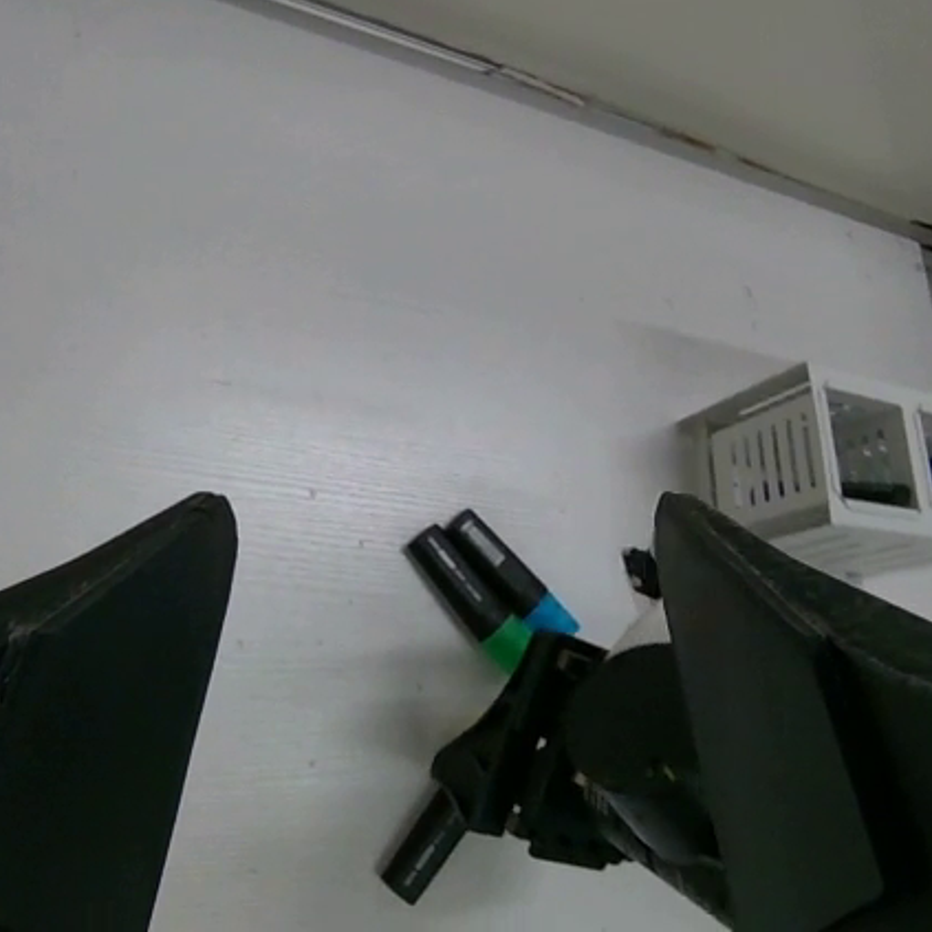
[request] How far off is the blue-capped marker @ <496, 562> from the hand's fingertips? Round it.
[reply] 15in
